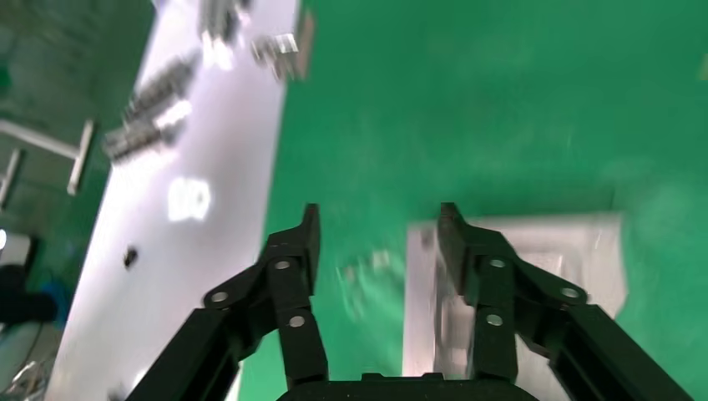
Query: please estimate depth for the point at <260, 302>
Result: 0.110 m
